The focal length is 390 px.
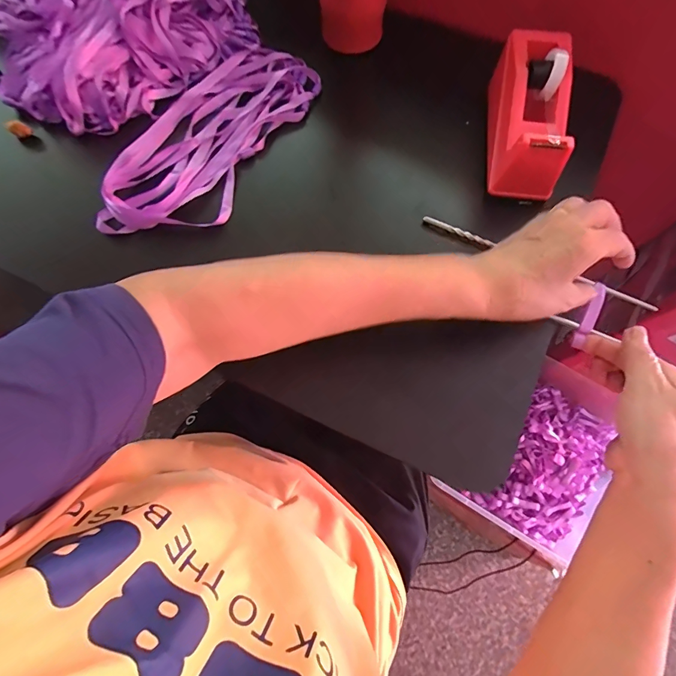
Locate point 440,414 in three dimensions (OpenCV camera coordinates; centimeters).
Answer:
(8.9, 6.6, 33.7)

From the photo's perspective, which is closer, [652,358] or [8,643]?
[8,643]

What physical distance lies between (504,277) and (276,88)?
336 mm

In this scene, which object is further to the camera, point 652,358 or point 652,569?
point 652,358

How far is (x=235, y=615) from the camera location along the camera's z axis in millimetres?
234

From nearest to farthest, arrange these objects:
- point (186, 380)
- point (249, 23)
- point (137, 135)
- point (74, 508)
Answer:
1. point (74, 508)
2. point (186, 380)
3. point (137, 135)
4. point (249, 23)

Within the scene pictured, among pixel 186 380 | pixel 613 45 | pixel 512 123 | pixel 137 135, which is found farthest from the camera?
pixel 613 45

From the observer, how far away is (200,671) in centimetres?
20.3

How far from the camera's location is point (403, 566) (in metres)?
0.470

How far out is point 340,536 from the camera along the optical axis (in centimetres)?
41.1

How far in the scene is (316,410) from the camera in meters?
0.335

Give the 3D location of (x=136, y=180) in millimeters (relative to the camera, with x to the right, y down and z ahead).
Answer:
(-208, -162, 401)

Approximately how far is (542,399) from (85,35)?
33.85 inches

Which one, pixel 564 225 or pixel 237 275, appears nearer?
pixel 237 275

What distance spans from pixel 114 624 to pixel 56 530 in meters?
0.065

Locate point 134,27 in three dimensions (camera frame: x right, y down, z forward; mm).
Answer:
(-216, -330, 413)

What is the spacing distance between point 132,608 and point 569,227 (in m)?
0.367

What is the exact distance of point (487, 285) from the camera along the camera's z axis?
0.280 m

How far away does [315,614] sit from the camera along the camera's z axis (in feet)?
0.826

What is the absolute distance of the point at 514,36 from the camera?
38.2cm

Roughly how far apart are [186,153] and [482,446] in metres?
0.408

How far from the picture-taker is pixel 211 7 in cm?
44.4

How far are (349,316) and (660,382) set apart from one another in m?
0.223
